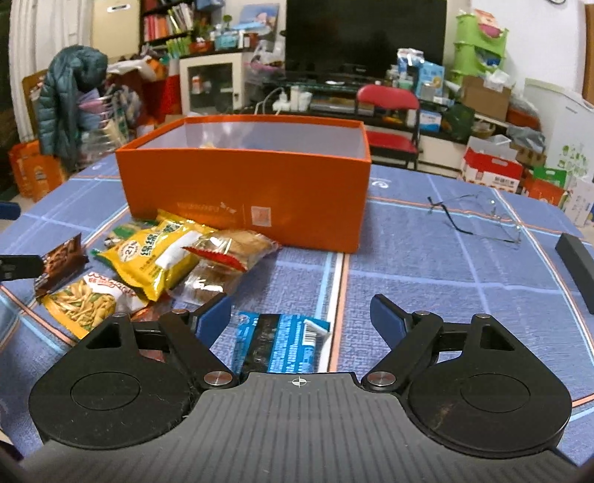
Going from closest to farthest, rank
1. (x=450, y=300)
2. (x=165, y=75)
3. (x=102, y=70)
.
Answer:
(x=450, y=300) → (x=102, y=70) → (x=165, y=75)

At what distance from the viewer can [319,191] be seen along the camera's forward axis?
0.249m

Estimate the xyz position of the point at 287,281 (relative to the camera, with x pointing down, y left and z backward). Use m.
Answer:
(0.044, 0.015, -0.252)

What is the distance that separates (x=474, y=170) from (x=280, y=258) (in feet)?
4.364

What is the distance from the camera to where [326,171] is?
23.6cm

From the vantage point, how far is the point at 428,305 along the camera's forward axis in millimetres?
229

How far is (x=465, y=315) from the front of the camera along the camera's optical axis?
0.217m

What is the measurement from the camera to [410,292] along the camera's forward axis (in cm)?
24.2

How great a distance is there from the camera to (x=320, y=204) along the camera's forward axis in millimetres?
257

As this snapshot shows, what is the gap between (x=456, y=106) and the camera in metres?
1.191

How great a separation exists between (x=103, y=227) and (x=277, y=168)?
0.870ft

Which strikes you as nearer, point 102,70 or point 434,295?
point 434,295

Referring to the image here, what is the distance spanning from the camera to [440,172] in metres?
1.406

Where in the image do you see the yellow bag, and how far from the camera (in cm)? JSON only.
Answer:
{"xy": [156, 256], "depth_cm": 22.1}

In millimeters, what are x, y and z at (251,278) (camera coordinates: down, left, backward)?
(41, 49, -252)

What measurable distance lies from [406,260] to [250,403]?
0.261m

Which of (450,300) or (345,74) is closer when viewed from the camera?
(450,300)

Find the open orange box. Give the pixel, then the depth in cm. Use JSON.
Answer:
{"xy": [244, 189], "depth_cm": 25.9}

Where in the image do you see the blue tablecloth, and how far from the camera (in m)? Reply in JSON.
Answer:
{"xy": [426, 268], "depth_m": 0.271}

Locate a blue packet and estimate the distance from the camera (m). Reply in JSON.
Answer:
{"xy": [278, 341], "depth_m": 0.173}

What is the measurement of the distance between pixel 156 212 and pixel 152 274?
0.380ft
